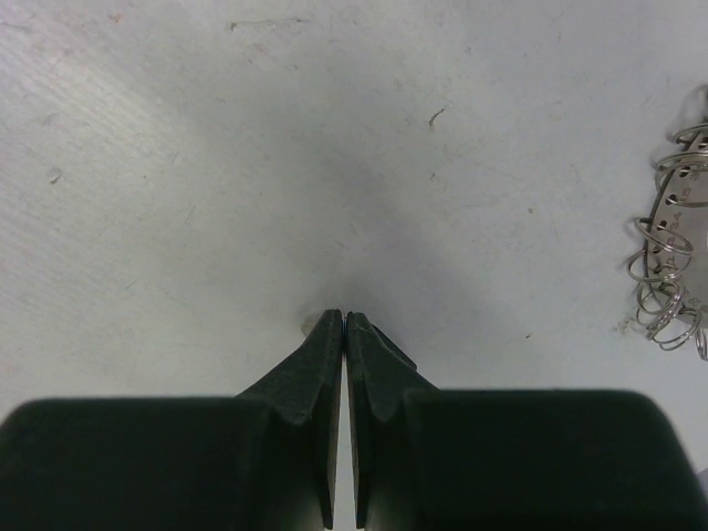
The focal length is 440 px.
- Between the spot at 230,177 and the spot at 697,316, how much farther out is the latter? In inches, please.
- 2.9 inches
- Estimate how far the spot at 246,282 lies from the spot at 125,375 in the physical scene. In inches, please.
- 2.5 inches
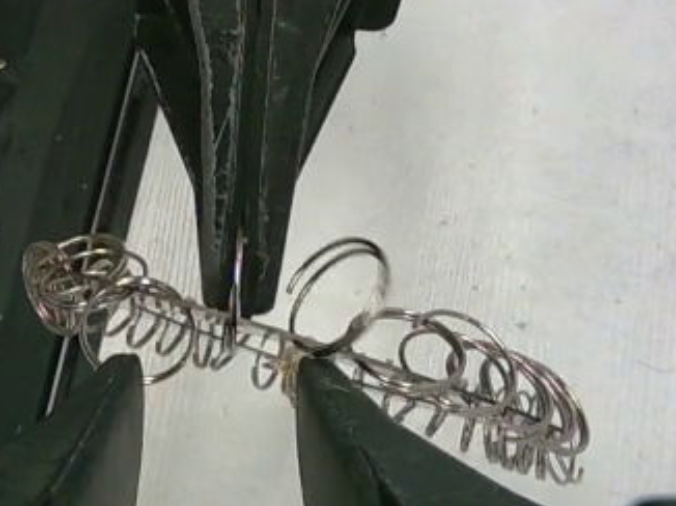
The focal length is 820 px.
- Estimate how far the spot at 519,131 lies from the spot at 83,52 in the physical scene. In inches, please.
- 10.2 inches
